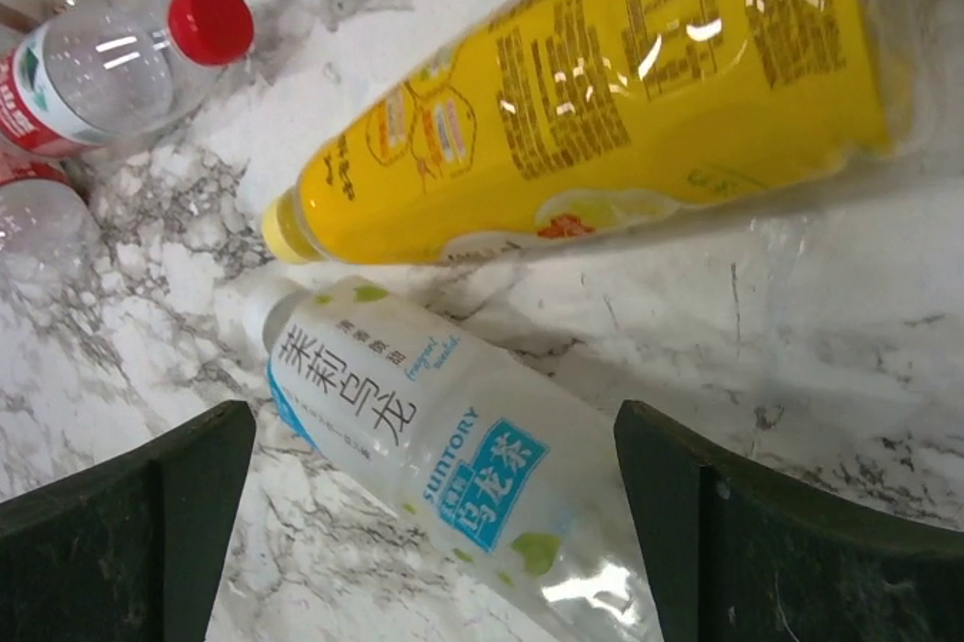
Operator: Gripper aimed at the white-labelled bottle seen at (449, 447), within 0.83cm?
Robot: No.
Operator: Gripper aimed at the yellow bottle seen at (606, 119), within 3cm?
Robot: No.
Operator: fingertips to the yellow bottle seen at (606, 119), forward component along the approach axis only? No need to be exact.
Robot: 0.03m.
